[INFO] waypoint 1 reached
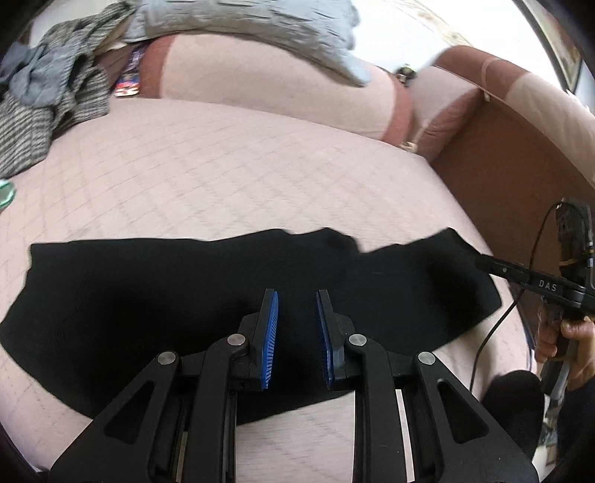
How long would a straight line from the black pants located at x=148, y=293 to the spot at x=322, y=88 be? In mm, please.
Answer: 574 mm
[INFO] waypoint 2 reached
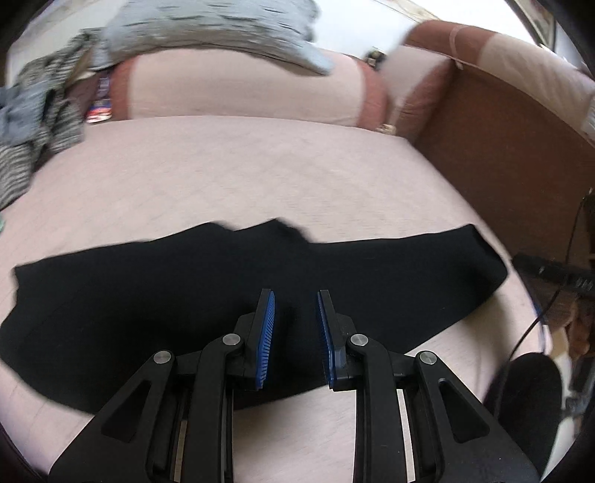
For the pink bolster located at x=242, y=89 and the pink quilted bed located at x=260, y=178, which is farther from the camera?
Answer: the pink bolster
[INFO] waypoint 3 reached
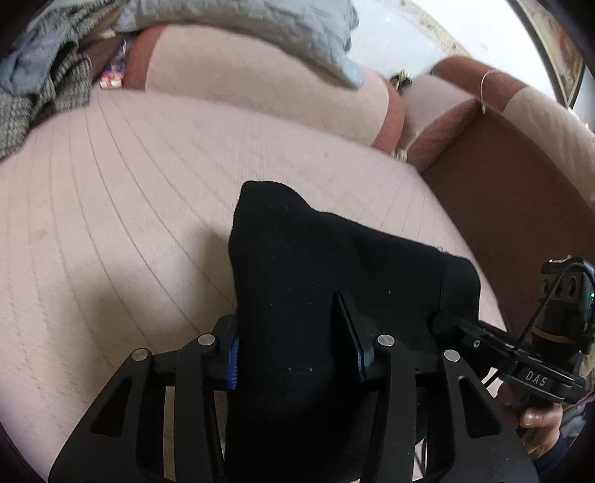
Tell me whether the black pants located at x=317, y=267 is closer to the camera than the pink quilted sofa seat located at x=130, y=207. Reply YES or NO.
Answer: YES
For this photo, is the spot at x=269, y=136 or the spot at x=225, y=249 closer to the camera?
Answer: the spot at x=225, y=249
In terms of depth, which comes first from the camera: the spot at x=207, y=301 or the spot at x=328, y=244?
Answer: the spot at x=328, y=244
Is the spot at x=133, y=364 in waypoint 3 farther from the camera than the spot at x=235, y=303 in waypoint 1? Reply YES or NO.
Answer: NO
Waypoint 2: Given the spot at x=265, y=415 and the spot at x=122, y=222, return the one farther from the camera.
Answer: the spot at x=122, y=222
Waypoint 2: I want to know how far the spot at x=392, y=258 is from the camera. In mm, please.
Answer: 230 mm
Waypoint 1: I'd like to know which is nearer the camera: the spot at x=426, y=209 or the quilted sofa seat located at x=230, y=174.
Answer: the quilted sofa seat located at x=230, y=174
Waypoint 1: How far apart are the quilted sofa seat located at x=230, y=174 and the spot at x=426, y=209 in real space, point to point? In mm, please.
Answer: 356 mm
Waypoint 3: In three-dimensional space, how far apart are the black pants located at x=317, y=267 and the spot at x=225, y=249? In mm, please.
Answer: 102 mm
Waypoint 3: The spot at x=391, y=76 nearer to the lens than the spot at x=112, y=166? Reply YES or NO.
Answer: NO
